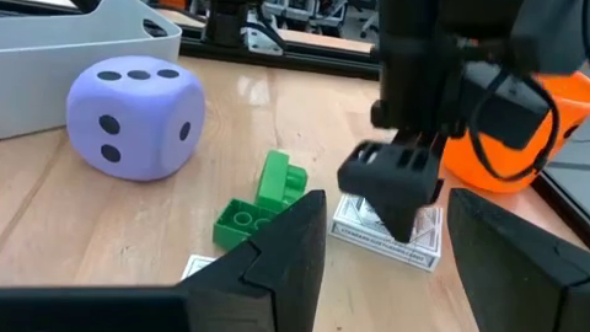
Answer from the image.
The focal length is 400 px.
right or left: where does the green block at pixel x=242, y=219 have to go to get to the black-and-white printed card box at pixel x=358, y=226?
Right
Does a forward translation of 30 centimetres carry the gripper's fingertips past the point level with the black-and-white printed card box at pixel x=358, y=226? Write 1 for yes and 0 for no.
1
